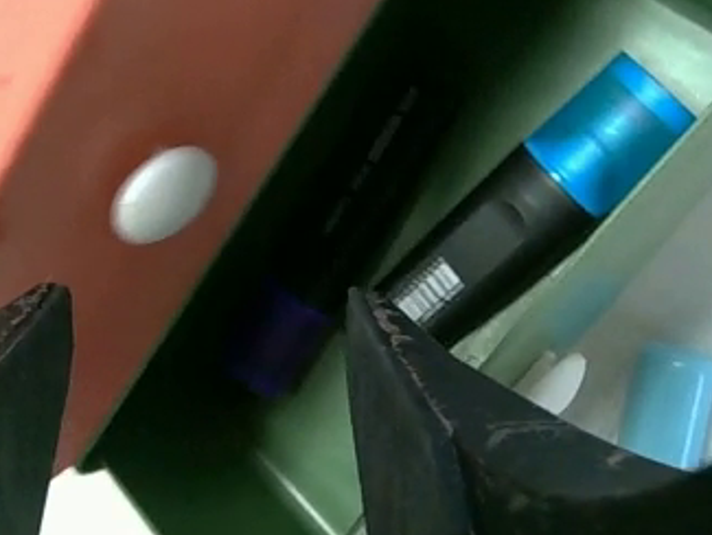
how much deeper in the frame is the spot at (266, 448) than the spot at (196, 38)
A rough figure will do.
13 centimeters.

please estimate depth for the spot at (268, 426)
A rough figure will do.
27 centimeters.

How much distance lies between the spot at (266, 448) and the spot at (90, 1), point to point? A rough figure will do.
18 centimeters.

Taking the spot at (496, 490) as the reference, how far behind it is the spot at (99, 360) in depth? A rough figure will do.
12 centimeters.

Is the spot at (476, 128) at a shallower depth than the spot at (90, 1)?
Nope.

